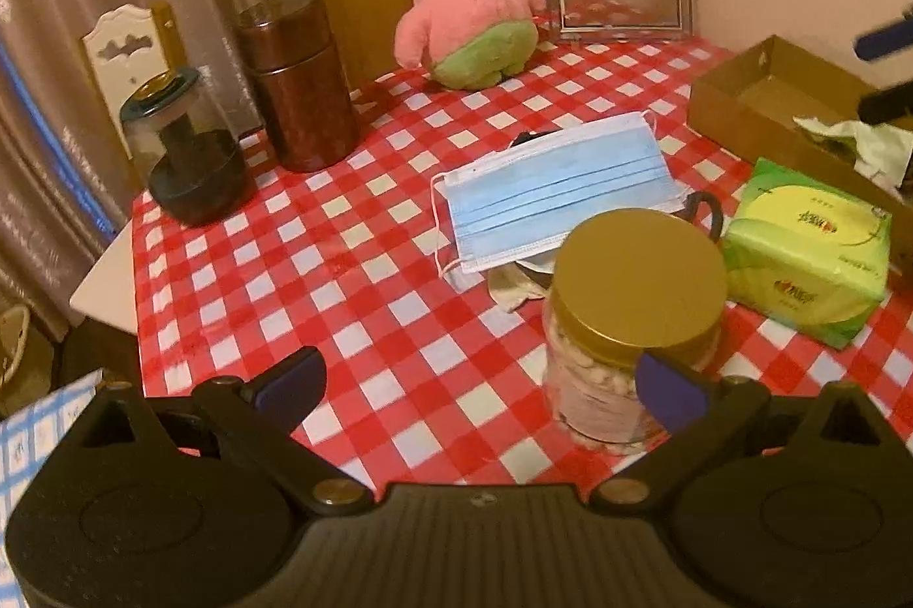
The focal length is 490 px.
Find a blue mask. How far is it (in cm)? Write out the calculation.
Pixel: (560, 193)
Opposite edges: (452, 227), (662, 154)
Span in the image = √((662 − 452)² + (227 − 154)²) = 222 px
Physical span ≈ 17.2 cm
Distance from the camera = focal length × physical span / span in the image = 490 × 17.2 / 222 = 38.0 cm
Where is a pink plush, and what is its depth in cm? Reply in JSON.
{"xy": [469, 10], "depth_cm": 53.6}
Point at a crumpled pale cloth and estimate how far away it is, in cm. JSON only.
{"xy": [867, 141], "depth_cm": 39.9}
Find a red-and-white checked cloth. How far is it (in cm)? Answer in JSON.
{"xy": [377, 278], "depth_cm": 42.2}
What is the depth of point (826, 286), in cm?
27.2
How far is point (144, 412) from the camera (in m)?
0.071
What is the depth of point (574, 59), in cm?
63.8
